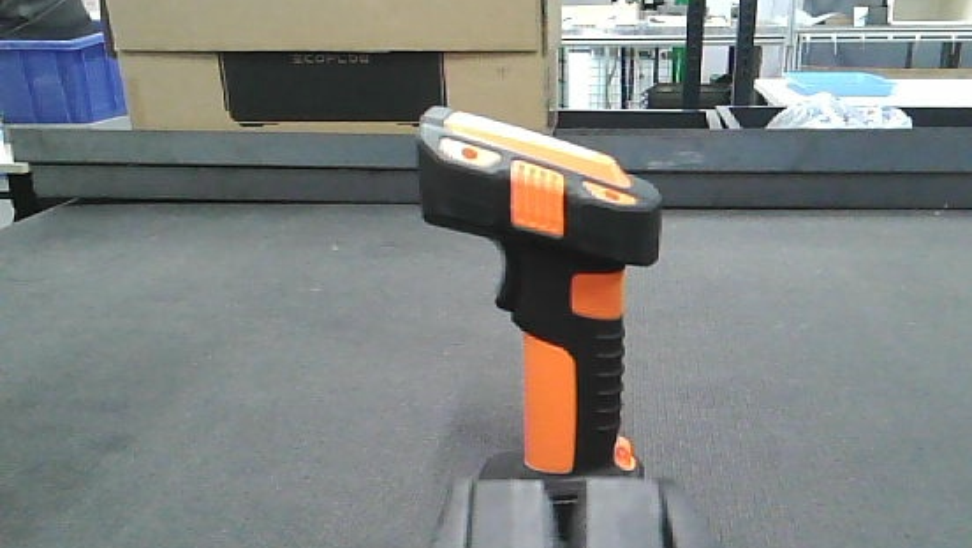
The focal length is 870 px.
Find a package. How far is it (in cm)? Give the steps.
Location: (346, 25)
Endpoints: (109, 27), (556, 22)
Apparent span = sqrt((556 - 109)**2 + (27 - 22)**2) = 447 px
True span ~ 48.4 cm
Distance = focal length * true span / apparent span = 870 * 48.4 / 447 = 94.2 cm
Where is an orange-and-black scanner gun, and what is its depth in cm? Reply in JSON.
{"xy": [569, 219], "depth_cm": 34.1}
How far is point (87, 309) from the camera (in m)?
0.68
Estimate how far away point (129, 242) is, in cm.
86.2
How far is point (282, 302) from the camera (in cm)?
69.1
